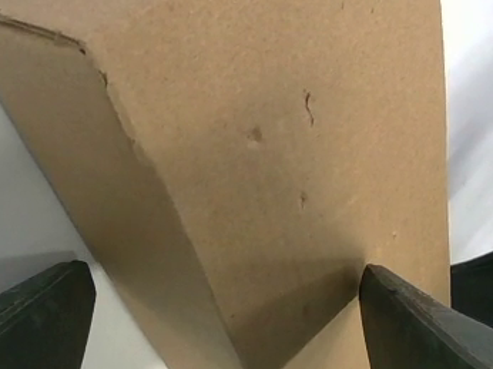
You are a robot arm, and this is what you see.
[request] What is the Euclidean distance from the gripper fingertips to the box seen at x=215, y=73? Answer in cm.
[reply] 6.8 centimetres
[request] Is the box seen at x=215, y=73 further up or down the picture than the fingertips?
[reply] up
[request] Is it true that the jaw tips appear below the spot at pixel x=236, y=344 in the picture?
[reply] no
